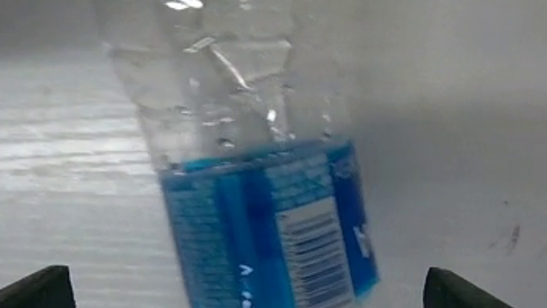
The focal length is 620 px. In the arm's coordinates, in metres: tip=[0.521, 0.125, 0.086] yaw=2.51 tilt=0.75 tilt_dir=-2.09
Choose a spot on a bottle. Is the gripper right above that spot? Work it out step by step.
Bottle: at (264, 253)
Where the gripper would land: (250, 274)
Offset right in the image ≈ 0.004 m
Offset up in the image ≈ 0.005 m
Image right, in the arm's axes = (cos(yaw), sin(yaw)) = (cos(2.51), sin(2.51)) = (-0.807, 0.590)
Image up, in the arm's axes = (-sin(yaw), cos(yaw)) = (-0.590, -0.807)
Move = offset right · image right + offset up · image up = 0.004 · (-0.807, 0.590) + 0.005 · (-0.590, -0.807) = (-0.006, -0.002) m
Goal = tip + move = (0.521, 0.125) + (-0.006, -0.002) = (0.515, 0.123) m
Distance to move = √((-0.006)² + (-0.002)²) = 0.006 m
Lined up (within 0.02 m)? 0.006 < 0.02, so yes
